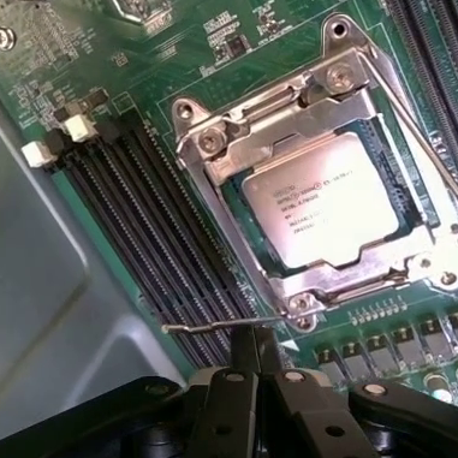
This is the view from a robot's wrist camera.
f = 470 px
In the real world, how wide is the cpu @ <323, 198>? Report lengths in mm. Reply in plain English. Looks like 43 millimetres.
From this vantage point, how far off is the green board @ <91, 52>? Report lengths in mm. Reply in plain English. I'd estimate 164 millimetres.
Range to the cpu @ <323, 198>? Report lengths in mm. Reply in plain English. Its depth is about 158 millimetres.
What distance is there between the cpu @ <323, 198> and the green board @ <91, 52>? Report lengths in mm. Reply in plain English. Estimated: 94 millimetres.
